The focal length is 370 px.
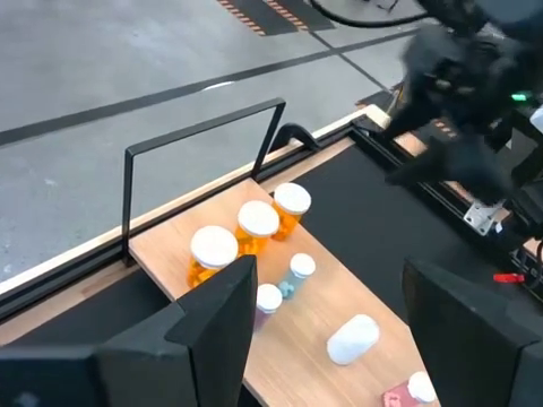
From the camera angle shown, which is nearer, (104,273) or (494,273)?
(104,273)

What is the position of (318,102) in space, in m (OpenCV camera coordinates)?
(0.312, -0.667, 2.408)

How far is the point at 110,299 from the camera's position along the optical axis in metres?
0.405

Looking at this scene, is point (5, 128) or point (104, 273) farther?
point (5, 128)

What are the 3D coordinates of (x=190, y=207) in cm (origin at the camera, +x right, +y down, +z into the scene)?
(-10.9, 0.6, 50.8)

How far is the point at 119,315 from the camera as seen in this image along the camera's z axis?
39.6 cm

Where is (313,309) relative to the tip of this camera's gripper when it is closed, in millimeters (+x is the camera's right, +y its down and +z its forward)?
(32, 103, 316)

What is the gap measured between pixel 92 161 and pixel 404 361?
1495 millimetres

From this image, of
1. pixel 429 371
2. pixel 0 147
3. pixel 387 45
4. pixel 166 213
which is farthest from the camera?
pixel 387 45

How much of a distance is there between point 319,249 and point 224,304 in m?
0.417

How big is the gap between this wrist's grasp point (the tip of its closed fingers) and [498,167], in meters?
0.237

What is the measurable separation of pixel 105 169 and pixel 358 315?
143.5cm

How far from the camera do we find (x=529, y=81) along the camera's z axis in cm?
26.5

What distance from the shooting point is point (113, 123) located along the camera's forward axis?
172.8 cm

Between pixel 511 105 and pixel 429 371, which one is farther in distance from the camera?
pixel 511 105

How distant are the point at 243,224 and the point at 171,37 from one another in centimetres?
230.5

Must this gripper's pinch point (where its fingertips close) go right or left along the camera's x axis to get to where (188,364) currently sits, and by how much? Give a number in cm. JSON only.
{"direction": "left", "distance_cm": 3.1}

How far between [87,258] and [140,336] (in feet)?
1.289

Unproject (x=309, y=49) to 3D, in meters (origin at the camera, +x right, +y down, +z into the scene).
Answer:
(0.299, -1.207, 2.856)

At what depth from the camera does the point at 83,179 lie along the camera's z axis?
58.61 inches

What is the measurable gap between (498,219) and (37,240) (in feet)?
4.484

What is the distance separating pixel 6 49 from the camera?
1.835 metres

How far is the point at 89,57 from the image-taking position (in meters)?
1.987

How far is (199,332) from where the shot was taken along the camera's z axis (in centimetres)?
6.3

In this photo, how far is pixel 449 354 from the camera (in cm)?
7.6

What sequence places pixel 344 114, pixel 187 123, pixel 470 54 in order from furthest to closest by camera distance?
pixel 344 114, pixel 187 123, pixel 470 54

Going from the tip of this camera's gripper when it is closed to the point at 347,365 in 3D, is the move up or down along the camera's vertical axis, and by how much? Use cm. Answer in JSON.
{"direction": "down", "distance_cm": 15.6}
